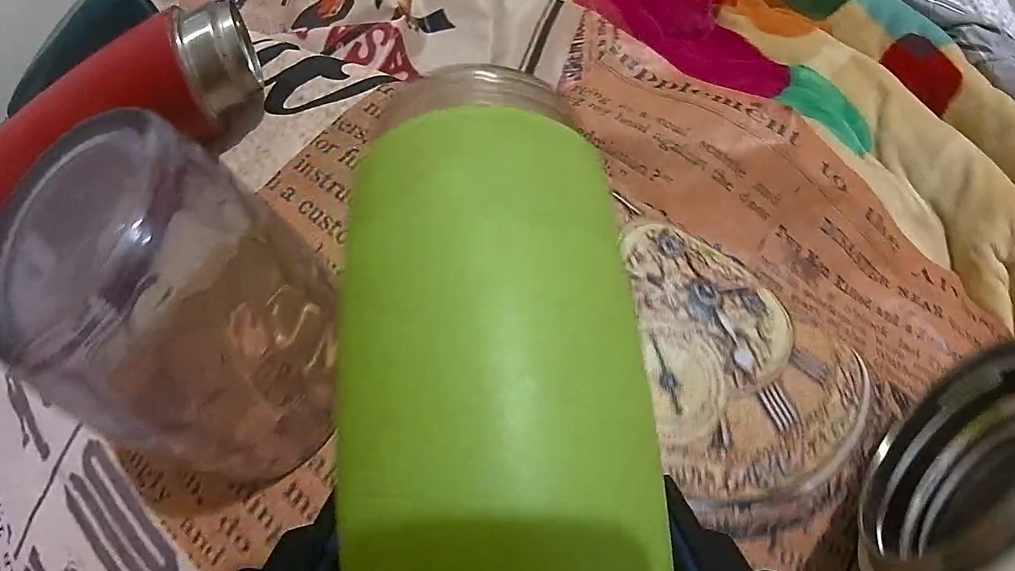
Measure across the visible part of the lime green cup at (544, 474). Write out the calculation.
Physical size ≈ 5.5 cm
Opposite edges: (338, 491), (660, 466)
Size in the image = √((660 − 338)² + (491 − 466)²) = 323 px
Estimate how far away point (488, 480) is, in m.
0.07
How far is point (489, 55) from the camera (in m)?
0.29
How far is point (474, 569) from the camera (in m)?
0.07
